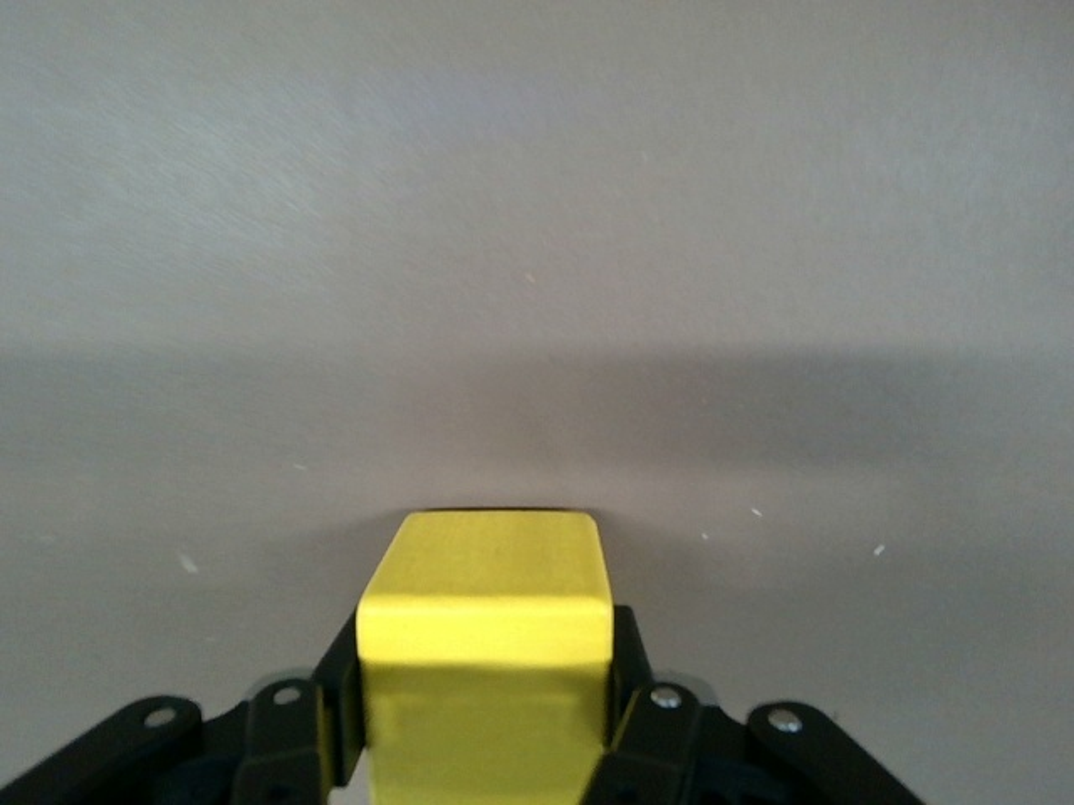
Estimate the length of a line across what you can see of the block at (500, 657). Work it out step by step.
True size ≈ 5.1 cm
Opposite edges: (358, 657), (613, 657)
Size in the image = 613 − 358 = 255 px
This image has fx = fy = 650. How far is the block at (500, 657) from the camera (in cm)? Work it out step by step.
Depth = focal length × true size / size in the image = 650 × 5.1 / 255 = 13.0 cm
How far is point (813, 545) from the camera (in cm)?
17.9
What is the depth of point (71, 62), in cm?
15.4
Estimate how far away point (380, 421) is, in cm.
17.2
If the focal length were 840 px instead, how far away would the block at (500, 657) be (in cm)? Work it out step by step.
Depth = focal length × true size / size in the image = 840 × 5.1 / 255 = 16.8 cm
